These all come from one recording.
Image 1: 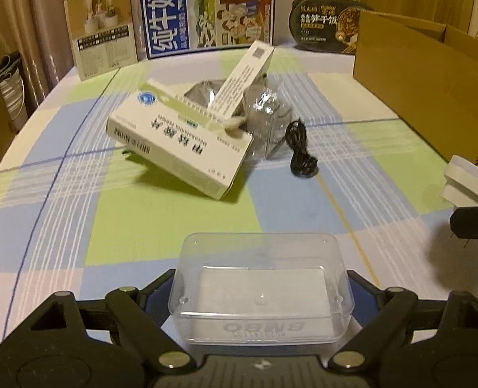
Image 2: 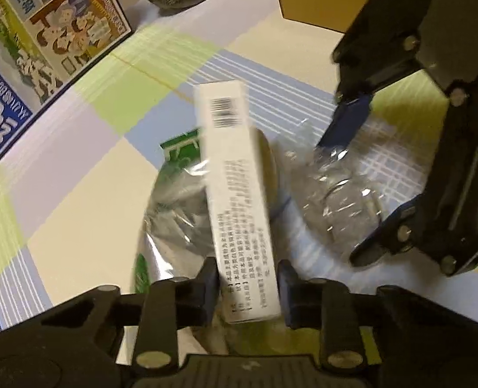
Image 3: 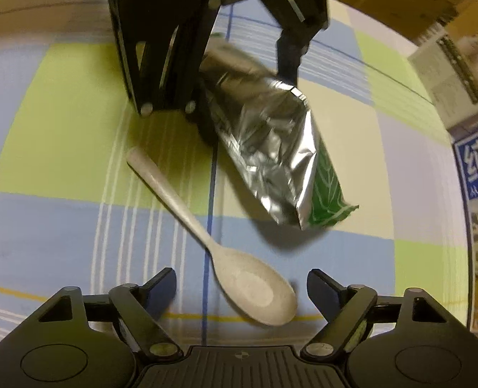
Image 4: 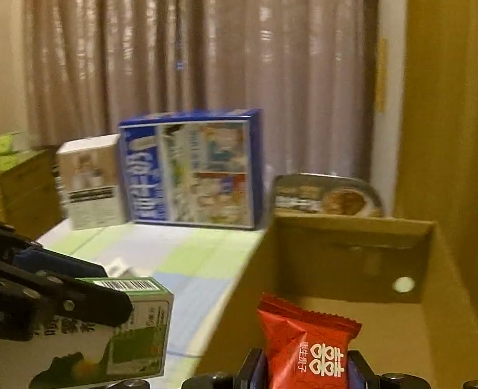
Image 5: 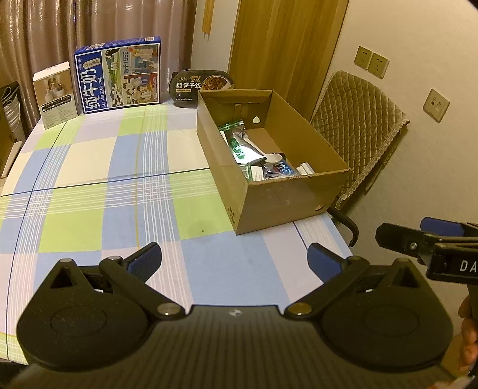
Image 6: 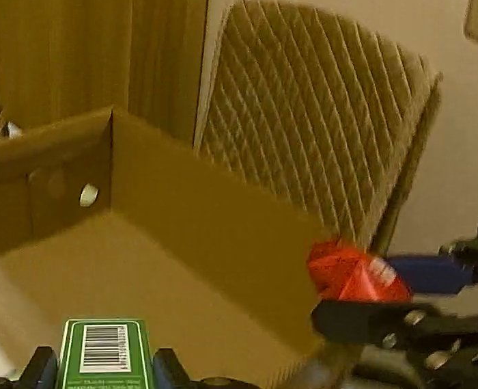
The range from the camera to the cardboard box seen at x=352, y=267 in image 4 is 493 mm.
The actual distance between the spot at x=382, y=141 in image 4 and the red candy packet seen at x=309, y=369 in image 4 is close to 1087 mm.
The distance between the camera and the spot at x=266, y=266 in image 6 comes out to 434 mm.
